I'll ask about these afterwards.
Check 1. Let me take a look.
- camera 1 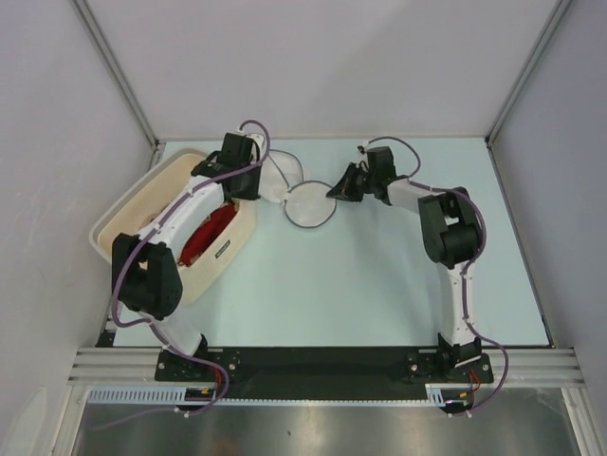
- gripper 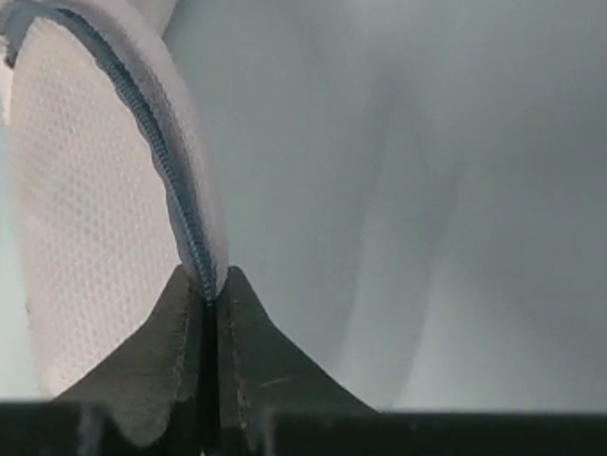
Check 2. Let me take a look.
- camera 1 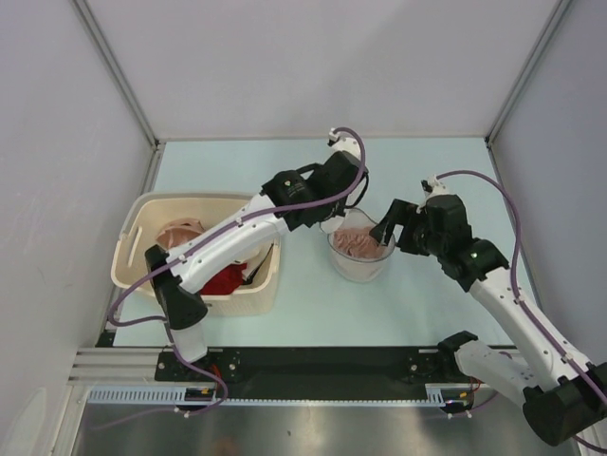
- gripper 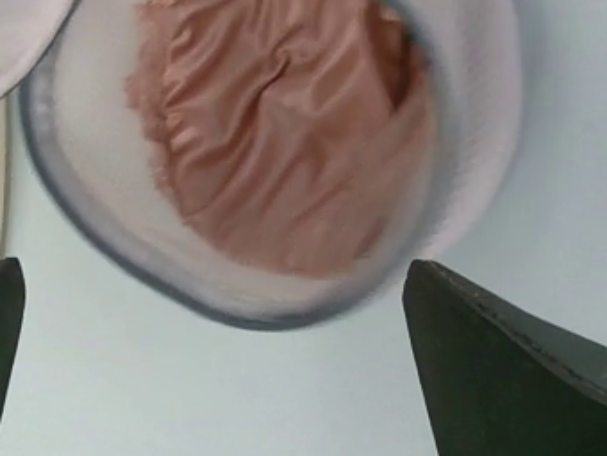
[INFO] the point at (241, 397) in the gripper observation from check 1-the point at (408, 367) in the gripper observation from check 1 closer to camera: the point at (241, 397) in the gripper observation from check 1
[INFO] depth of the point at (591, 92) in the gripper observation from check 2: 291 mm
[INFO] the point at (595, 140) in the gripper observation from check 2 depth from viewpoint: 292 mm
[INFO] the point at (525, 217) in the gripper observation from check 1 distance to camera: 143 mm
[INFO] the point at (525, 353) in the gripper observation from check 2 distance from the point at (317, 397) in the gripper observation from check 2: 267 mm
